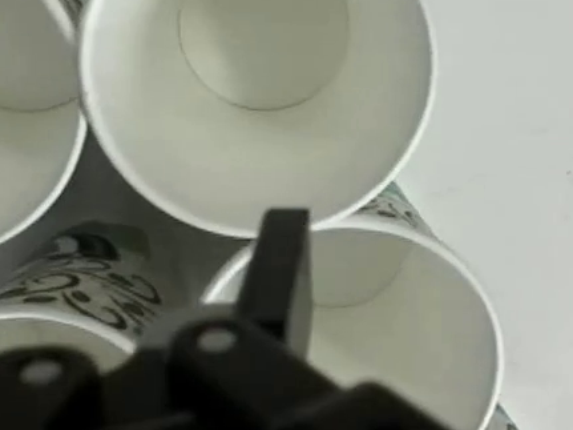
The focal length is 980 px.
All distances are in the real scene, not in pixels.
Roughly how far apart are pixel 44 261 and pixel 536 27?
7.54 inches

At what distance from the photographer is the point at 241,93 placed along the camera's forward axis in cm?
36.2

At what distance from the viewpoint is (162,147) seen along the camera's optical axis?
284 mm

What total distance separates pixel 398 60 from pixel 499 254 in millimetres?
137

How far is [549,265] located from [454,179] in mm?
54

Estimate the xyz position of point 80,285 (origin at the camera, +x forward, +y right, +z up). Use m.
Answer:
(0.296, -0.060, -0.020)

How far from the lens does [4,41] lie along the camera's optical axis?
14.19 inches

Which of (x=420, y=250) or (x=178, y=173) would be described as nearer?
(x=178, y=173)

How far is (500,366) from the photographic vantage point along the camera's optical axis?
0.889ft

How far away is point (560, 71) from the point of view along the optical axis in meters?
0.358

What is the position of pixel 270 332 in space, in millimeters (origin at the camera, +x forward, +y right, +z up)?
(126, -2, -15)

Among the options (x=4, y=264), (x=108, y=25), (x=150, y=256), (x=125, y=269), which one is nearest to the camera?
(x=108, y=25)

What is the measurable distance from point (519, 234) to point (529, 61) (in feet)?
0.228

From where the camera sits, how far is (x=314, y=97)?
0.357m

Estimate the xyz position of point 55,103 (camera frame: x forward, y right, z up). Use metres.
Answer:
(0.367, -0.084, 0.041)

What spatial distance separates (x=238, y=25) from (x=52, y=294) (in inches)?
4.95

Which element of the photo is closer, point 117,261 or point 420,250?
point 117,261

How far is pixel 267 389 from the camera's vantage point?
0.108m

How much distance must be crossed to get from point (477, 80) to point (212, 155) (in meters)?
0.115

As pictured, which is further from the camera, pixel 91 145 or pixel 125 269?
pixel 91 145

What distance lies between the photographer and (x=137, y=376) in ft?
0.393

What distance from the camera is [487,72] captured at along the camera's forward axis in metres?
0.359

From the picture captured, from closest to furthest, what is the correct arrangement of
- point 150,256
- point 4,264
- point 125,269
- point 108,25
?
1. point 108,25
2. point 125,269
3. point 150,256
4. point 4,264
